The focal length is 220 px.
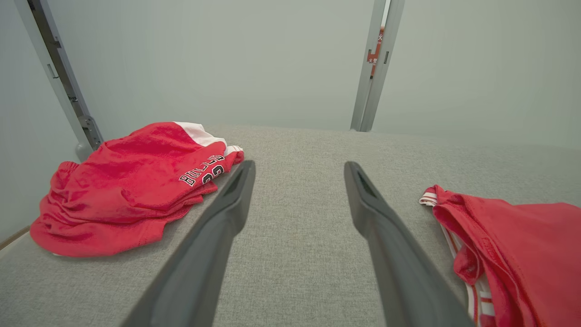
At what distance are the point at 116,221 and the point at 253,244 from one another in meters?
0.14

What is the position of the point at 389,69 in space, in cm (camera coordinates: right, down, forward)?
(30.6, -26.8, 67.5)

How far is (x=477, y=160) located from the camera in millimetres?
383

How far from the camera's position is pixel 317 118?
0.77 m

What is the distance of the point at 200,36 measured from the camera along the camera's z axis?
0.65 meters

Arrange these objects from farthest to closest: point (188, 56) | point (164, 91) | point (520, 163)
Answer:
point (164, 91), point (188, 56), point (520, 163)

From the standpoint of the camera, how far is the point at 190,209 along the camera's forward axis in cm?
26.5

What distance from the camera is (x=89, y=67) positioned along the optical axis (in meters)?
0.71

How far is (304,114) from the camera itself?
0.77 m

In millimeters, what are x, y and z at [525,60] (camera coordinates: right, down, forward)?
(720, -293, 632)

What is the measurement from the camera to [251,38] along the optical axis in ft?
2.13

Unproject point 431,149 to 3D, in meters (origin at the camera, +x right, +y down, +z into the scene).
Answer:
(0.267, -0.014, 0.412)

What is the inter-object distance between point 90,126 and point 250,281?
990 millimetres

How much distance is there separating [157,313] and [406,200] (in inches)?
11.82

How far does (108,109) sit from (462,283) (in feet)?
3.50

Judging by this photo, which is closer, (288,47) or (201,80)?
(288,47)

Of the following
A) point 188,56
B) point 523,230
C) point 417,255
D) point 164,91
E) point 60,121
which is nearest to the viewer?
point 417,255

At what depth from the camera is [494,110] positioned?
0.72 metres

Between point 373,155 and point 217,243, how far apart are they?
35.3cm

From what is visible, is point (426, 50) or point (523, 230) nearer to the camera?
point (523, 230)

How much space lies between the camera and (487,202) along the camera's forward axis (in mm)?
233

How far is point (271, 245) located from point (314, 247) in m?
0.04

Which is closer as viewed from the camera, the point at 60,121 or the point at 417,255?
the point at 417,255
